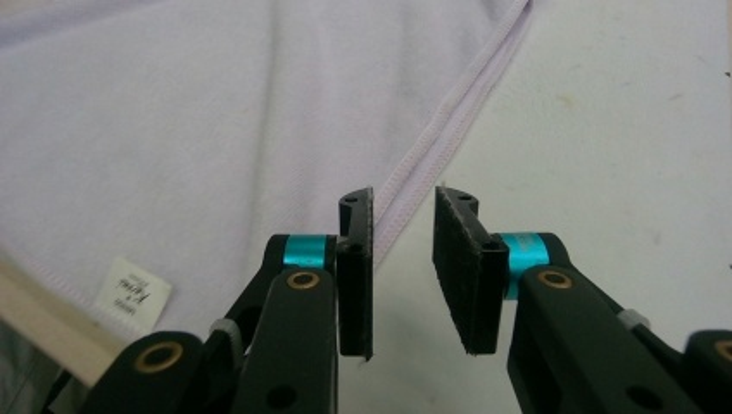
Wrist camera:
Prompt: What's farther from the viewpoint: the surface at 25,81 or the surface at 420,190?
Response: Comparing how far the surface at 25,81 and the surface at 420,190 are from the camera, the farther is the surface at 25,81.

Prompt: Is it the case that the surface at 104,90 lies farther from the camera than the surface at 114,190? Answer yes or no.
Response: Yes.

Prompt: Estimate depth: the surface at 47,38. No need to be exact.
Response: The depth of the surface at 47,38 is 27 centimetres.

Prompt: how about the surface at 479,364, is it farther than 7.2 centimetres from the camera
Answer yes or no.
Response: Yes.

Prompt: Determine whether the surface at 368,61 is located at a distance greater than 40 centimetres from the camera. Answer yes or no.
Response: No.

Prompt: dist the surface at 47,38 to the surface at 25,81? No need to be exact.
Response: The segment joining the surface at 47,38 and the surface at 25,81 has a length of 6 centimetres.

